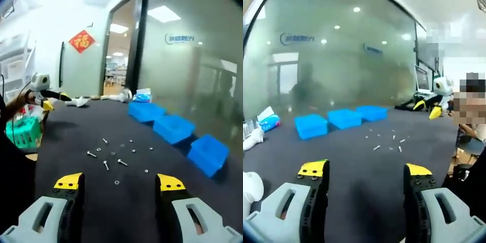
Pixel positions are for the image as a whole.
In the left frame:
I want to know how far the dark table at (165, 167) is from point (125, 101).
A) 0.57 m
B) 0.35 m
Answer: A) 0.57 m
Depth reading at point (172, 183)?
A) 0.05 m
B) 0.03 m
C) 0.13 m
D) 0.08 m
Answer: D) 0.08 m
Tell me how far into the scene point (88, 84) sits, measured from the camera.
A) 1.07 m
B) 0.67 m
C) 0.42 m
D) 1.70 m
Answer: D) 1.70 m
